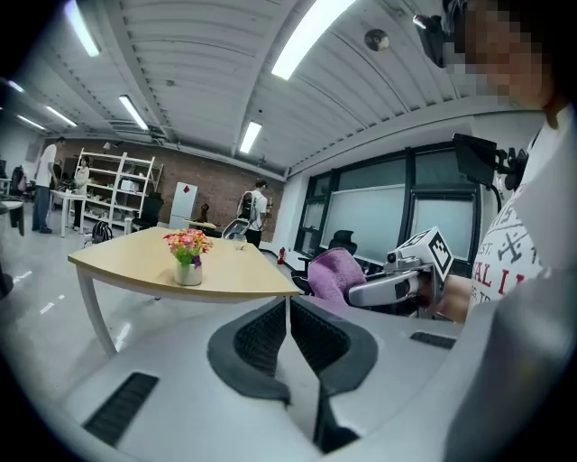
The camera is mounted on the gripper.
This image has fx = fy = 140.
Tell me the distance from the camera to pixel 227,187.
Options: 1.96 m | 3.87 m
Answer: 3.87 m
Pixel 261,209 is how far from the camera?
Options: 2.13 m | 3.78 m
Answer: 2.13 m
What's the range from the camera to pixel 189,171?
Options: 1.66 m | 3.32 m | 4.70 m | 2.34 m
Answer: 3.32 m
